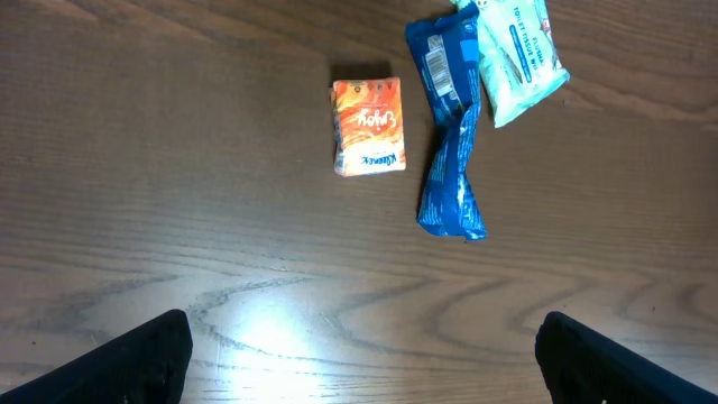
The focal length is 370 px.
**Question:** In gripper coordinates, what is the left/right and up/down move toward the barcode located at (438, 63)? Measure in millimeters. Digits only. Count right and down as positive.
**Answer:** [61, -44]

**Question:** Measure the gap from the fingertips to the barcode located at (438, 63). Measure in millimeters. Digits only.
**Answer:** 251

